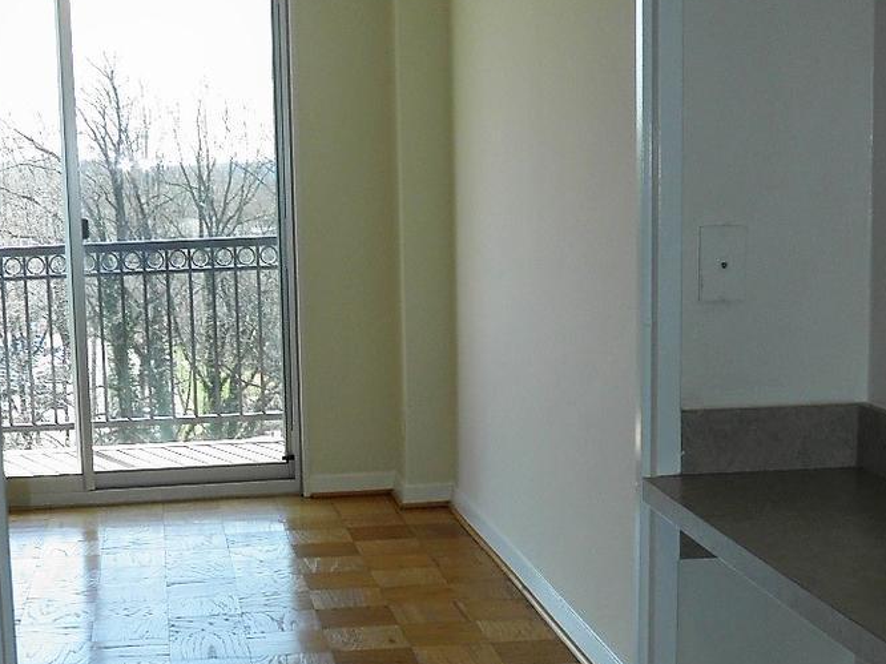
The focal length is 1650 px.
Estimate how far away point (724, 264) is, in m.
2.574
